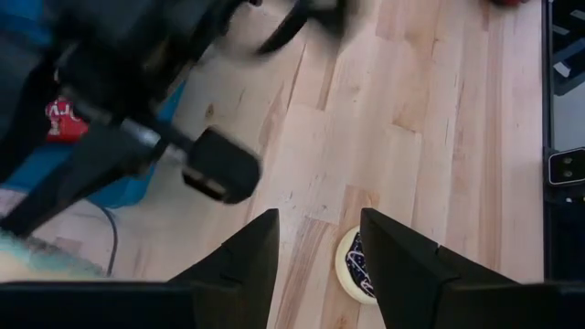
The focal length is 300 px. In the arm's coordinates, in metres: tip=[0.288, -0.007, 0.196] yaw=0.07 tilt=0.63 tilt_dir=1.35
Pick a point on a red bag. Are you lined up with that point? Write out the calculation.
Red bag: pixel (68, 126)
Where the gripper would land if lowered straight down: (265, 235)
Offset right in the picture ~ -0.190 m
Offset up in the picture ~ 0.098 m
Picture right, in the arm's axes = (cos(yaw), sin(yaw)) = (cos(0.07), sin(0.07)) = (0.998, 0.070)
Picture up, in the arm's axes = (-sin(yaw), cos(yaw)) = (-0.070, 0.998)
Move = offset right * picture right + offset up * picture up = -0.190 * (0.998, 0.070) + 0.098 * (-0.070, 0.998) = (-0.196, 0.085) m
Target = tip + move = (0.288, -0.007) + (-0.196, 0.085) = (0.092, 0.078) m
Distance to move = sqrt((-0.196)**2 + 0.085**2) = 0.214 m
Lined up (within 0.02 m)? 0.214 >= 0.02, so no
